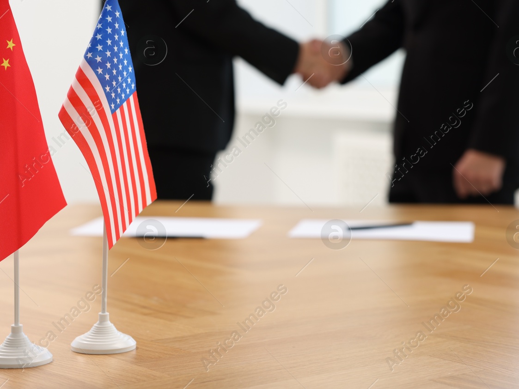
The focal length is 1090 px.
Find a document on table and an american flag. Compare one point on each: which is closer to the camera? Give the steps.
Document on table: at (176, 226), depth ≈ 151.2 cm
American flag: at (110, 123), depth ≈ 97.7 cm
Compare the depths: 97.7 < 151.2
Answer: american flag
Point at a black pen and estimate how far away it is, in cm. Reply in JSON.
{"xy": [380, 226], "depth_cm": 151.9}
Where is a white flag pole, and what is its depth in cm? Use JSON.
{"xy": [18, 339], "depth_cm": 95.6}
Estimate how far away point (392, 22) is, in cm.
222.7
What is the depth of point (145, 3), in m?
1.80
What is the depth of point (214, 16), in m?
1.85
